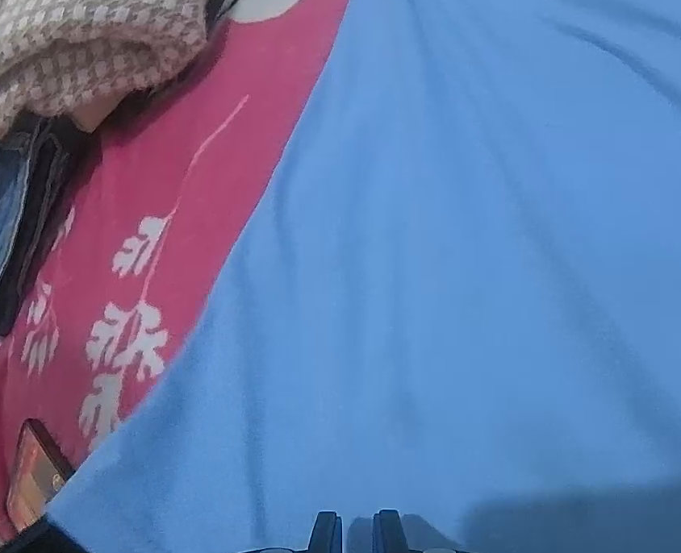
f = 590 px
Q: i need the depth for the smooth T-shirt seen at (566,274)
A) 11 cm B) 25 cm C) 17 cm D) 36 cm
A: C
Q: i need the depth for the spot at pixel (606,14)
A) 19 cm B) 11 cm
A: A
Q: i need the depth for the spot at pixel (22,237)
A) 23 cm B) 38 cm
A: B
Q: i need the depth for the spot at pixel (642,386)
A) 32 cm B) 14 cm
A: B
Q: i need the depth for the spot at pixel (489,347)
A) 8 cm B) 78 cm C) 37 cm D) 18 cm
A: D
Q: i need the depth for the spot at pixel (302,510)
A) 29 cm B) 46 cm C) 19 cm
A: C
Q: How far is the smooth T-shirt seen at (566,274) to the spot at pixel (606,14)?
A) 23 cm B) 10 cm C) 15 cm
A: B
Q: What's the 3D distance the spot at pixel (302,510) to the spot at pixel (638,340)?
A) 52 cm B) 19 cm C) 12 cm D) 32 cm
A: C
